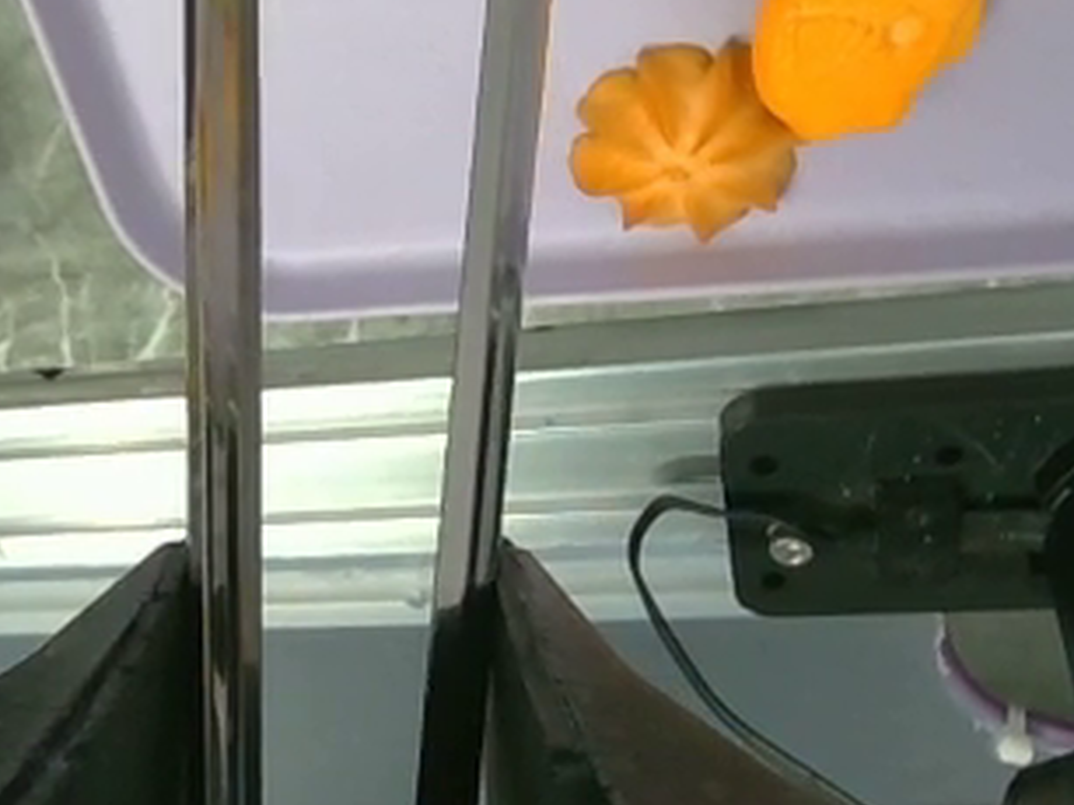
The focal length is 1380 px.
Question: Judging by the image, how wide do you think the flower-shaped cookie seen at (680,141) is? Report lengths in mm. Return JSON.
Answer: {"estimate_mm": 37}

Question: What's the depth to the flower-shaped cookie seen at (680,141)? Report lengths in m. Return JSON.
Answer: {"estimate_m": 0.259}

